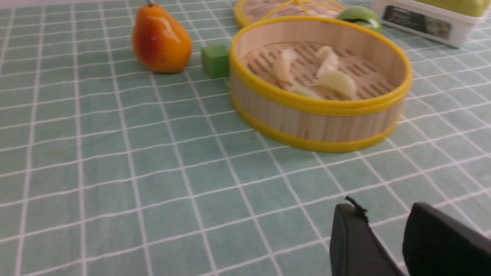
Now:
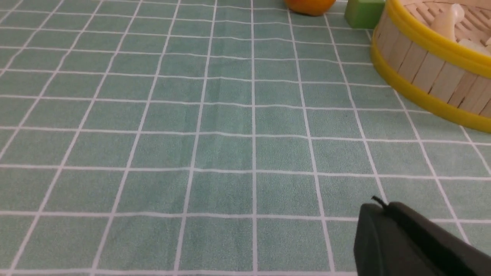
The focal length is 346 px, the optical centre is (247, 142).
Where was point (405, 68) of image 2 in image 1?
[259, 113]
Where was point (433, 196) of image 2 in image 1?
[299, 220]
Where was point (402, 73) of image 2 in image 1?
[258, 118]
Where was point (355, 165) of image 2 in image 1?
[235, 212]
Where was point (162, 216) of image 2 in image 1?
out of view
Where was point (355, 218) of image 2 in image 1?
[242, 262]
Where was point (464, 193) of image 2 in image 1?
[321, 210]
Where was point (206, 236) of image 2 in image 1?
out of view
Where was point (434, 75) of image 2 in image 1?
[281, 117]
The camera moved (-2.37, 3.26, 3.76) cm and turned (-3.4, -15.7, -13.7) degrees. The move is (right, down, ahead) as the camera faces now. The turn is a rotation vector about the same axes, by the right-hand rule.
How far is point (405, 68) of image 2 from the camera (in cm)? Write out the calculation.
In image 1: (259, 113)
Lens distortion: small
Corrected for the turn = (259, 113) rotated by (3.4, 15.7, 13.7) degrees = (366, 106)
Shift in x = 366 - 405 = -39 px
Pixels from centre = 366 - 247 = 119 px
Depth = (focal length * move right - pixels from centre * move ahead) / shift = (346 * (-2.37) - 119 * 3.76) / (-39) = (-820.02 - 447.44) / (-39) = -1267.46 / (-39) = 32.5 cm
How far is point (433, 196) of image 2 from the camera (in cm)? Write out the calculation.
In image 1: (299, 220)
Lens distortion: small
Corrected for the turn = (299, 220) rotated by (3.4, 15.7, 13.7) degrees = (381, 226)
Shift in x = 381 - 433 = -52 px
Pixels from centre = 381 - 247 = 134 px
Depth = (focal length * move right - pixels from centre * move ahead) / shift = (346 * (-2.37) - 134 * 3.76) / (-52) = (-820.02 - 503.84) / (-52) = -1323.86 / (-52) = 25.5 cm
